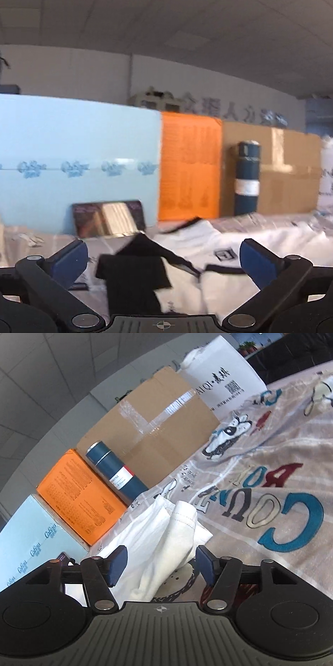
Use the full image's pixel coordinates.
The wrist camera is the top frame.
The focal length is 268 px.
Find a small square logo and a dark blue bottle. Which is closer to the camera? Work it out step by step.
Small square logo: pixel (224, 255), depth ≈ 40.1 cm
Dark blue bottle: pixel (247, 179), depth ≈ 68.9 cm
Depths: 40.1 < 68.9
Closer to the camera: small square logo
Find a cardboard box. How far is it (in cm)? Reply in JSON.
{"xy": [289, 168], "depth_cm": 80.8}
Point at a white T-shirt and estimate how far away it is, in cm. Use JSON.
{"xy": [294, 242], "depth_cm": 45.4}
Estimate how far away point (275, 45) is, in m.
3.342
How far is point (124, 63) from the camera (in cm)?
409.1
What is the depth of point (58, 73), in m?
3.666
